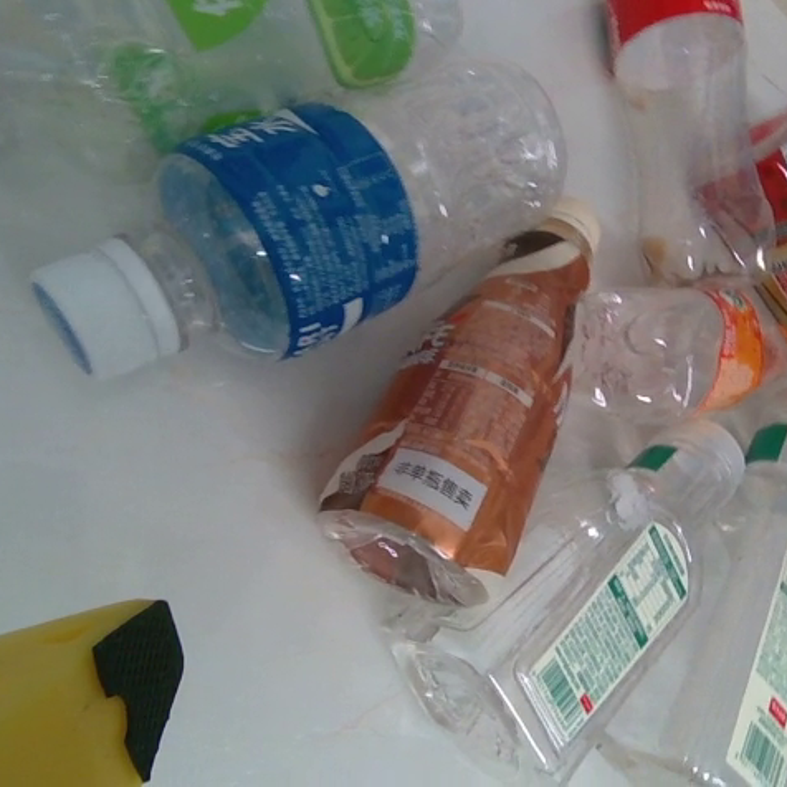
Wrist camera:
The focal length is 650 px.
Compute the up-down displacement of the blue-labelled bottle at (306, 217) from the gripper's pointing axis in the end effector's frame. 4.1 centimeters up
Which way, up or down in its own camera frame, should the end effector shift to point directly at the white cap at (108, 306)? up
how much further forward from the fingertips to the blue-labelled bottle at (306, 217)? roughly 9.3 centimeters
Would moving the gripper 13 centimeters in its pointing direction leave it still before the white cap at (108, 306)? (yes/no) no
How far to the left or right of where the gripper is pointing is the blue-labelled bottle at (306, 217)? 4.7 centimeters to the left
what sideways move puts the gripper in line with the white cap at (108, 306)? 8.9 centimeters to the left
